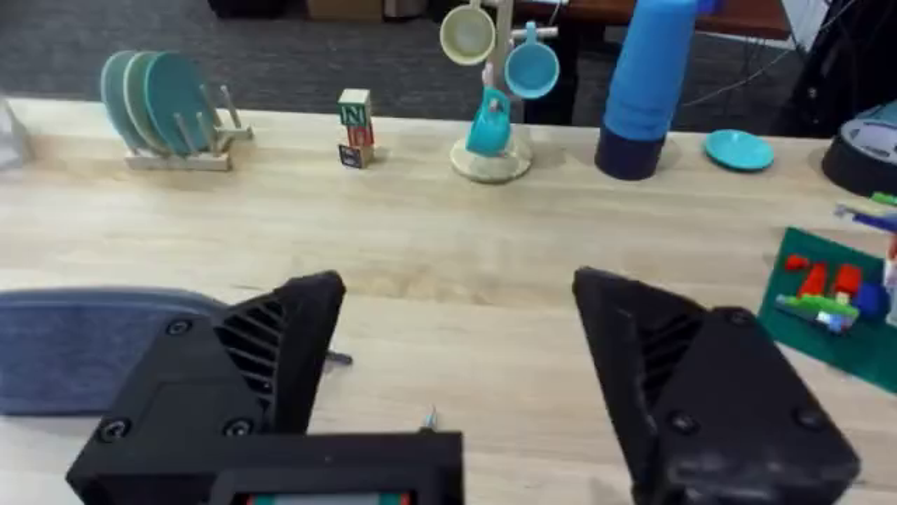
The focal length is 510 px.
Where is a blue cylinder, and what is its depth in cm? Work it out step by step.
Pixel: (652, 84)
Edges: (614, 70), (680, 94)
Span in pixels = sqrt((680 - 614)^2 + (94 - 70)^2) = 70 px
Actual span: about 7.2 cm
Depth = focal length * actual span / span in pixels = 510 * 7.2 / 70 = 52.5 cm
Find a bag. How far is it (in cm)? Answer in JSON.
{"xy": [84, 344], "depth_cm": 36.5}
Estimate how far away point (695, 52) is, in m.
2.792
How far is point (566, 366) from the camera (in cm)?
42.7
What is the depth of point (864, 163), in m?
0.559
